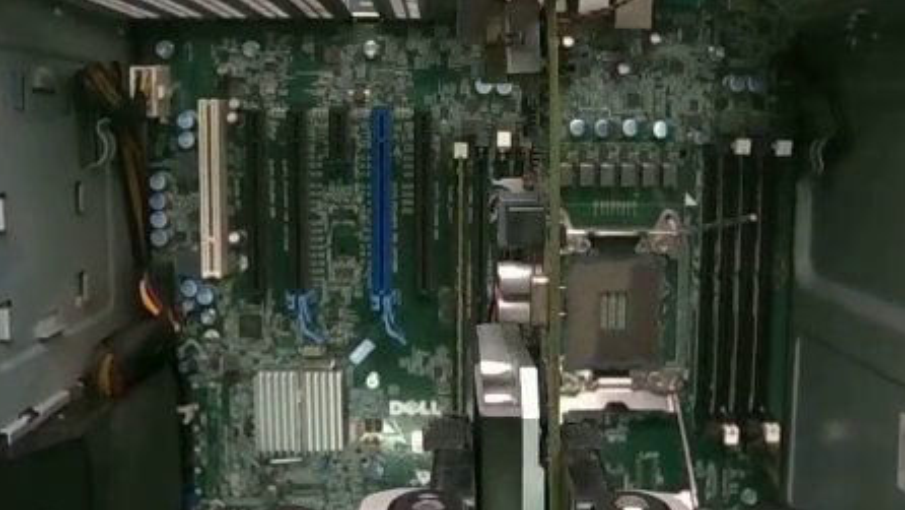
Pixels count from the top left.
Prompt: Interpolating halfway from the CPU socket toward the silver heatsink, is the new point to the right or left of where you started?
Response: left

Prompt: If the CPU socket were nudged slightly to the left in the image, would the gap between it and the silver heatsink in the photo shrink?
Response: yes

